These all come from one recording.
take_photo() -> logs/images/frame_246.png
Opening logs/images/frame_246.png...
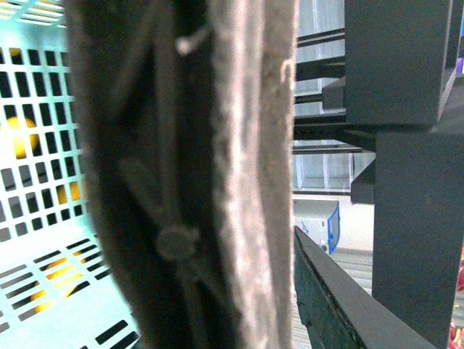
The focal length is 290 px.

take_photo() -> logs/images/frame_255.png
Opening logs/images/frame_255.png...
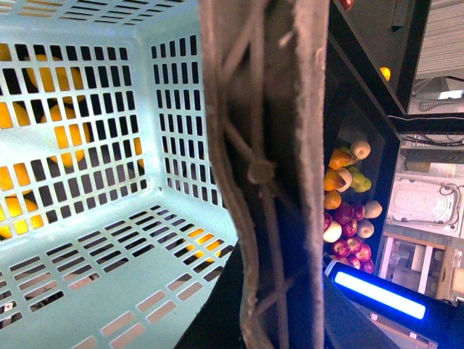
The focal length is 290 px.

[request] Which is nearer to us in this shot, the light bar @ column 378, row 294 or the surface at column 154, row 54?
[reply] the surface at column 154, row 54
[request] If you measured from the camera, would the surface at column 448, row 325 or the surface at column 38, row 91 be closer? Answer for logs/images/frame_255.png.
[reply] the surface at column 38, row 91
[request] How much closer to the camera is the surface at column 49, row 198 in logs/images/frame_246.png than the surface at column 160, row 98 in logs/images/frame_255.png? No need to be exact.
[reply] 0.05 m
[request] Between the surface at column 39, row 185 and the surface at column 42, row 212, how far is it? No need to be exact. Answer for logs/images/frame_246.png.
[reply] 0.03 m
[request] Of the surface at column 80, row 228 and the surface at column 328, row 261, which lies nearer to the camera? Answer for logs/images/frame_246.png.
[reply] the surface at column 328, row 261
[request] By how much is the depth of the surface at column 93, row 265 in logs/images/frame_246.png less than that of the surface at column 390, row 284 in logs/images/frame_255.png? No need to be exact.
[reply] 0.10 m
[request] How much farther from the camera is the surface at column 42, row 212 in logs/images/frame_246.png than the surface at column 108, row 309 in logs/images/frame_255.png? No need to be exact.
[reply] 0.05 m
